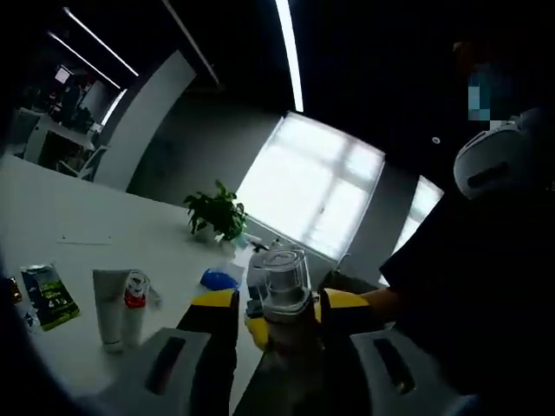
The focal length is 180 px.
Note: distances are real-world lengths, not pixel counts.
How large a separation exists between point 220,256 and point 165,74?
285.2cm

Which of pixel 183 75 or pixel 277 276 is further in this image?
pixel 183 75

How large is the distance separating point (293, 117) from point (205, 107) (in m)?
1.774

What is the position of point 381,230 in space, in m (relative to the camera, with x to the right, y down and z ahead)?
(1.433, 0.317, 2.310)

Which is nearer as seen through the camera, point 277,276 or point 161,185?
point 277,276

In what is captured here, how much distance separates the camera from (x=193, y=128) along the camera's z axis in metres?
2.922

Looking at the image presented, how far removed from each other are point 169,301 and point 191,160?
2.930 metres

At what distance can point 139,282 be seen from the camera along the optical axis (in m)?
0.194

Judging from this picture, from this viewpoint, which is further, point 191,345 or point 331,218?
point 331,218

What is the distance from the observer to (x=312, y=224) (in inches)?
99.01

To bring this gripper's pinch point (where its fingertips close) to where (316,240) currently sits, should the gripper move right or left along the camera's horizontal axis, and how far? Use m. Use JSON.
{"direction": "right", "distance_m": 0.499}

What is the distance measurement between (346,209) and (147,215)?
2.340 metres

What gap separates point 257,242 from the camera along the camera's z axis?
68.31 inches

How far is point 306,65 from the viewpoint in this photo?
187.3 cm

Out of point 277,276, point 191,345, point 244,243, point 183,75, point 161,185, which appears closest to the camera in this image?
point 191,345

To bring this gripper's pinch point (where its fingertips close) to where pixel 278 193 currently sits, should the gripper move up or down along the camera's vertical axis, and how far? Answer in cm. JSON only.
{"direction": "up", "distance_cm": 25.3}

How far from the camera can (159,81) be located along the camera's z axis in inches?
70.88

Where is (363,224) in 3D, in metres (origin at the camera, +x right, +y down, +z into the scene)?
(1.148, 0.238, 2.357)

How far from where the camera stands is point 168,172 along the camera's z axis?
2.841 m

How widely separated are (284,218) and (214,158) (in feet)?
4.917

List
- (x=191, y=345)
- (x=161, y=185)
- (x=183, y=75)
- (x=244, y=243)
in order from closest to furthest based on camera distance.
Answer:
(x=191, y=345) < (x=244, y=243) < (x=183, y=75) < (x=161, y=185)

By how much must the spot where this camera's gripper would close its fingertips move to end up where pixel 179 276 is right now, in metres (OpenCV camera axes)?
(-0.349, 0.188, 0.405)

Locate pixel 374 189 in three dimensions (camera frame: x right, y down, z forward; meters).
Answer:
(1.348, -0.266, 2.404)

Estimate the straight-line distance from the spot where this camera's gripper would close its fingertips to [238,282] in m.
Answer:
0.570

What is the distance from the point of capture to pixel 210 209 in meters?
1.003

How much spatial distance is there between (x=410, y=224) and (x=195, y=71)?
14.355 feet

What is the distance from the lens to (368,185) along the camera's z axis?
2469mm
